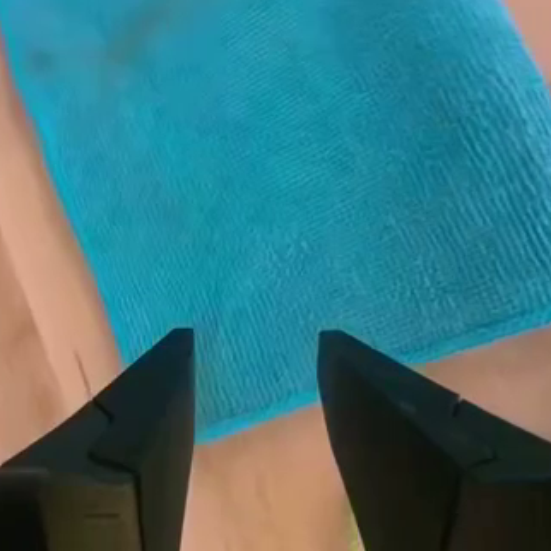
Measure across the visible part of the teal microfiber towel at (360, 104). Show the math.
Real size: about 14.8 cm
Opposite edges: (64, 206), (524, 49)
Apparent size = sqrt((524 - 64)^2 + (206 - 49)^2) = 486 px
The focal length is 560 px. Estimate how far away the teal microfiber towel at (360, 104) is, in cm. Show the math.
Depth = focal length * real size / apparent size = 560 * 14.8 / 486 = 17.1 cm
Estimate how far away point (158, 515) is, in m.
0.07
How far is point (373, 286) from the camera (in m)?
0.16
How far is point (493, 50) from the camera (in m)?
0.14
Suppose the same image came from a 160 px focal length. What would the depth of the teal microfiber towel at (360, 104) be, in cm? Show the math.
Depth = focal length * real size / apparent size = 160 * 14.8 / 486 = 4.9 cm
